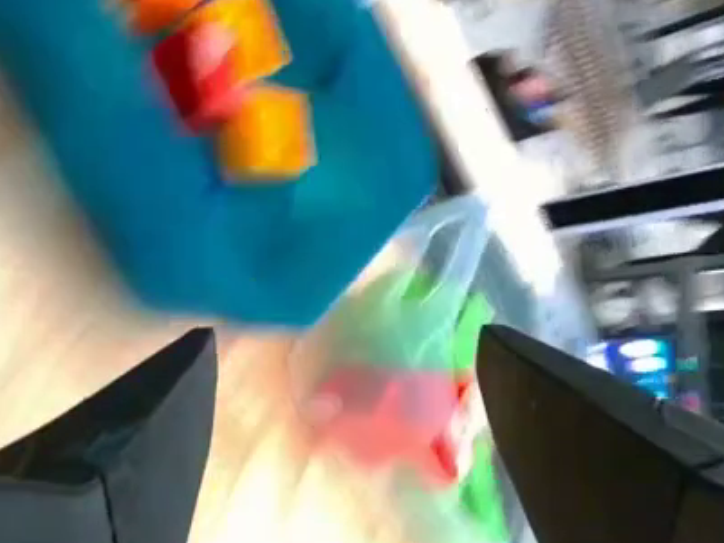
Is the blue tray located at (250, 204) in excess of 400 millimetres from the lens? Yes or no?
no
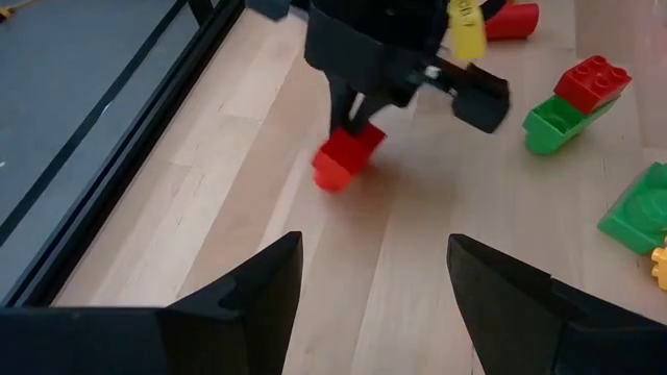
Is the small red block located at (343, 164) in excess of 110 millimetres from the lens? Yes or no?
yes
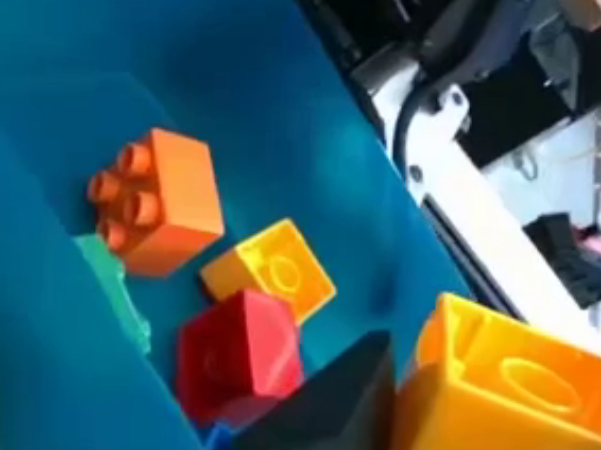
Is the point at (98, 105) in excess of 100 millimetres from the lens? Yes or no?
yes
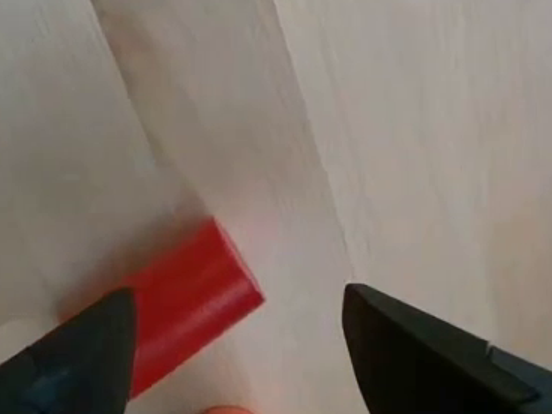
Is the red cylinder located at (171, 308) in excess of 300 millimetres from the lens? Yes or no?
no
